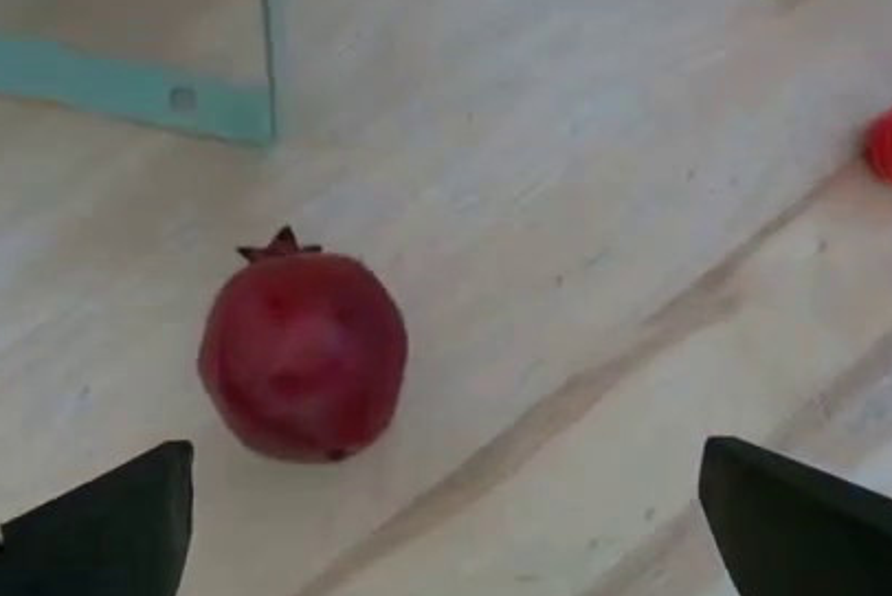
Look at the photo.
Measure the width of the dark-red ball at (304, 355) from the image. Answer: 46 mm
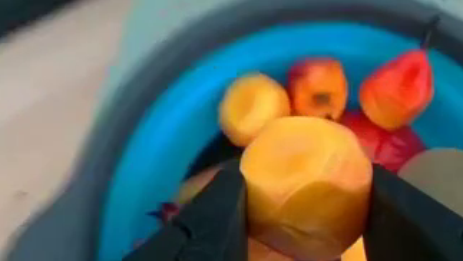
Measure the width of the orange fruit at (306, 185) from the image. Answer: 25 mm
